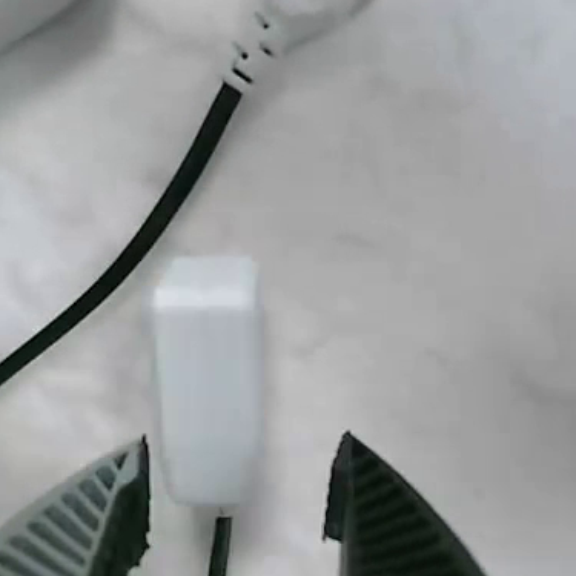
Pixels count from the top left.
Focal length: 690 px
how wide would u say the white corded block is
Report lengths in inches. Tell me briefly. A gripper closing on the white corded block needs an opening of about 0.9 inches.
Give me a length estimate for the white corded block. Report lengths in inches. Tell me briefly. Measured along its longest side, the white corded block is about 2.3 inches.
